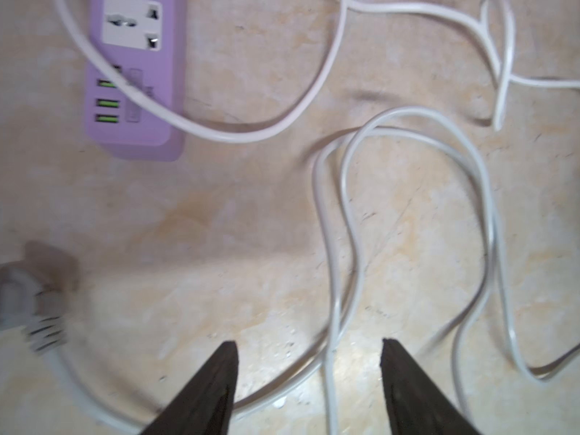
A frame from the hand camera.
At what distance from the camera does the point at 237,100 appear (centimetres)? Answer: Depth: 21 cm.
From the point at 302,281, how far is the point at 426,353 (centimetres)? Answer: 14 cm
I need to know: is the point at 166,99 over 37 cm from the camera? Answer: No.
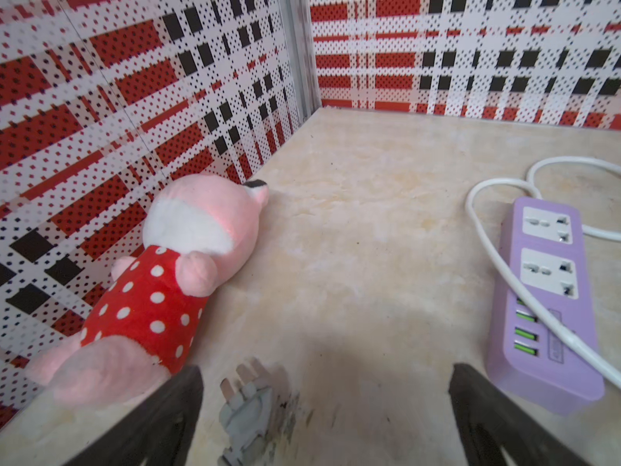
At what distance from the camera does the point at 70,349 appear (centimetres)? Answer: Depth: 18 cm.
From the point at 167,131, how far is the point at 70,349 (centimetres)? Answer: 23 cm
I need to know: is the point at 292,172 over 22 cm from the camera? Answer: Yes.
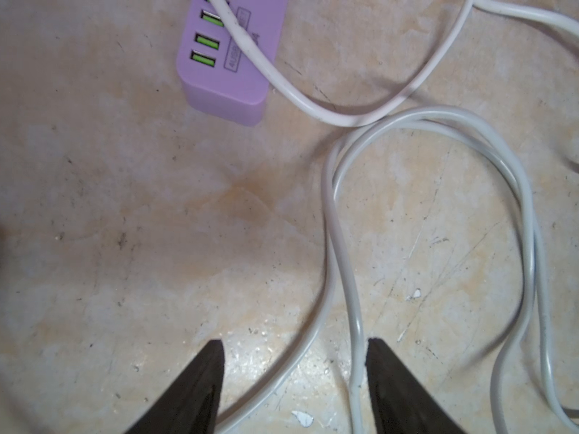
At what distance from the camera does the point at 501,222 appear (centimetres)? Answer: Depth: 21 cm.
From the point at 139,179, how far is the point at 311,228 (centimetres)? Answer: 11 cm
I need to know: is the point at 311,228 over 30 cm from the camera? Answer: No.
